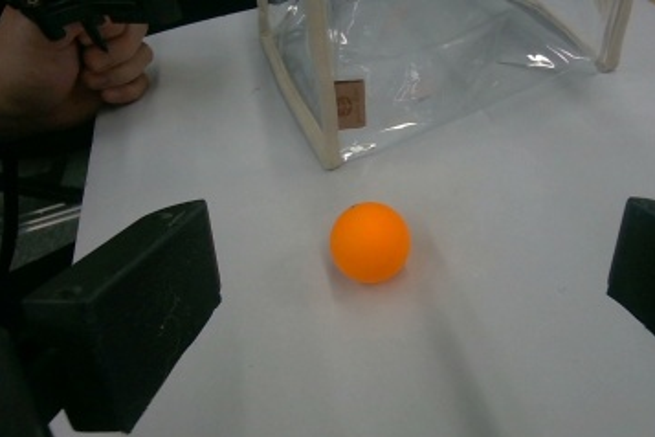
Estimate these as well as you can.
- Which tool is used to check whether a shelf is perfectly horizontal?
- A spirit level
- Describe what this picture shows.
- An orange ball sits on a white surface between two dark gripper jaws, with a clear plastic bag-like item with cream edging behind it and a person's hand at the upper left.
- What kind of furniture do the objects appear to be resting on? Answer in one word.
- Table
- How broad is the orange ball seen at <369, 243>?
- Probably around 0.038 meters.
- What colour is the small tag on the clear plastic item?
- The small tag is brown.
